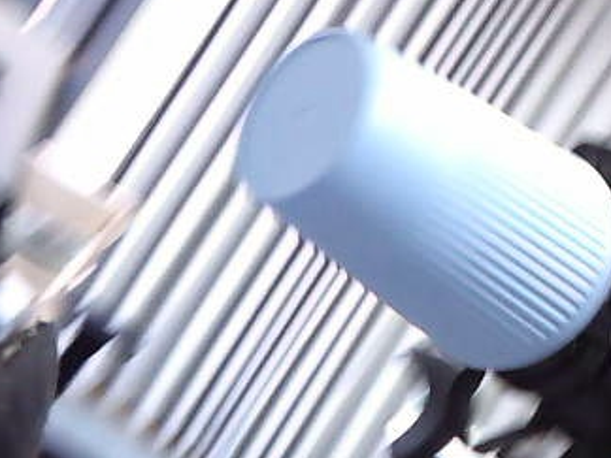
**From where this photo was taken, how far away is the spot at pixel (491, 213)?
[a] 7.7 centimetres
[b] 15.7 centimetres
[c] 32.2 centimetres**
[c]

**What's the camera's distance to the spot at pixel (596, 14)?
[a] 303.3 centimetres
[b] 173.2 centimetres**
[a]

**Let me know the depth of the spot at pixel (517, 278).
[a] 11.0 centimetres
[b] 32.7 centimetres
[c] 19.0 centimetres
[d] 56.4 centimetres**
[b]

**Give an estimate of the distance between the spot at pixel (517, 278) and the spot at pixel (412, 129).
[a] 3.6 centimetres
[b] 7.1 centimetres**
[b]

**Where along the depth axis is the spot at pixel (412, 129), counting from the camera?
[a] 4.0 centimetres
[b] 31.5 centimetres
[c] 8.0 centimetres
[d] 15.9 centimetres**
[b]

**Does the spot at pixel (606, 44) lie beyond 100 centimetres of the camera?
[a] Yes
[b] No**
[a]

